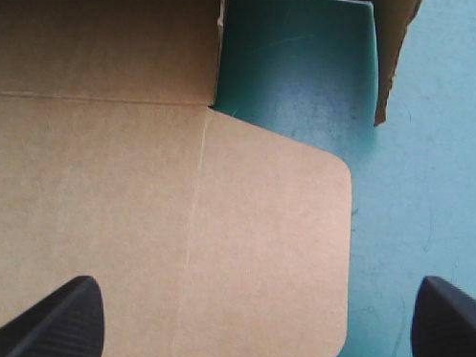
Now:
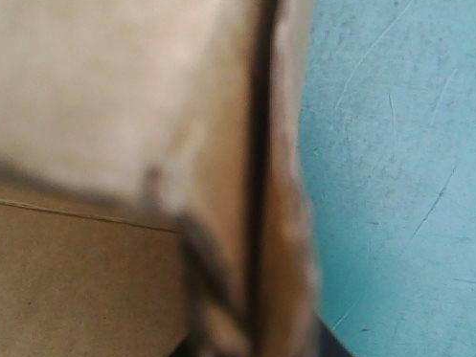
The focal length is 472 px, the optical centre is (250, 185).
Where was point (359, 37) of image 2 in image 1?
out of view
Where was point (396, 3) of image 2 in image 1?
out of view
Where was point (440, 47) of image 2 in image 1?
out of view
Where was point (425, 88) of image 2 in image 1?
out of view
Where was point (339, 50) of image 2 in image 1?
out of view
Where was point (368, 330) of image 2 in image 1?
[254, 115]
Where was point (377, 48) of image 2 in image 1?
out of view
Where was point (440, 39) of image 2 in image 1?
out of view
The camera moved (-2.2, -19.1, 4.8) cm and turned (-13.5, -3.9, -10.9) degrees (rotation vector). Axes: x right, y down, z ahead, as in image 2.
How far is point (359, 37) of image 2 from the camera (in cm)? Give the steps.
Match in image 1: out of view, so can't triangulate
Estimated depth: about 26.4 cm
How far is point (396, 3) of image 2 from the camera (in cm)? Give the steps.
Match in image 1: out of view, so can't triangulate
Estimated depth: about 26.3 cm
